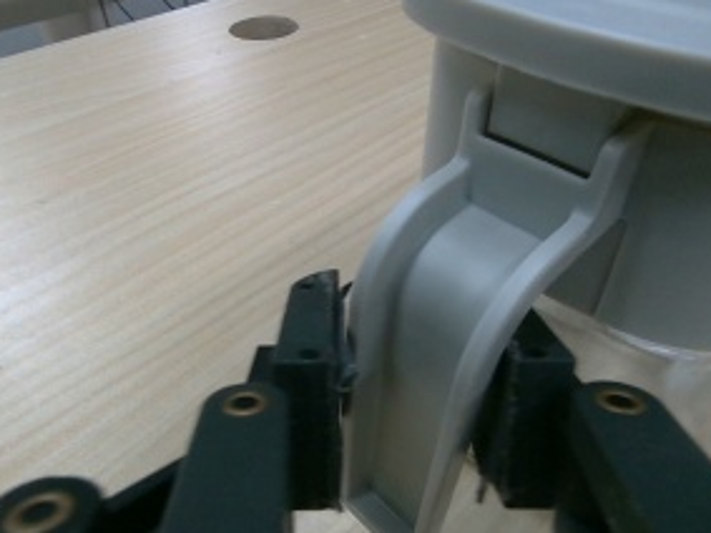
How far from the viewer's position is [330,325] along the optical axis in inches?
3.24

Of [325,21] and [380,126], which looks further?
[325,21]

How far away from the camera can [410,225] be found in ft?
0.213

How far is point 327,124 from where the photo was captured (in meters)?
0.281

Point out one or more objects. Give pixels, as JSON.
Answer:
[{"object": "lid", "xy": [674, 38]}]

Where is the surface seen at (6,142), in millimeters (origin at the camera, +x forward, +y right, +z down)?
(269, -173, -62)

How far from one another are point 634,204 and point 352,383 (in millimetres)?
42

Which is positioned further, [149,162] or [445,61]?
[149,162]

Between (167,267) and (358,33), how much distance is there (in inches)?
9.93

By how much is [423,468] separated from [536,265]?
0.122 feet

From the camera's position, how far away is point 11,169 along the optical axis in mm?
250

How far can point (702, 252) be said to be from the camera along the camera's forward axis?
6.1cm

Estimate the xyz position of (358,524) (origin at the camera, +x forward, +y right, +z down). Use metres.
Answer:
(0.131, 0.001, 0.063)

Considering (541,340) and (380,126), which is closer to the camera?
(541,340)

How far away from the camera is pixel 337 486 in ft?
0.260

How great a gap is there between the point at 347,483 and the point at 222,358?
0.089m

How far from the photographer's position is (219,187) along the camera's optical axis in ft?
0.785

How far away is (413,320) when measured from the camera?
0.068 meters
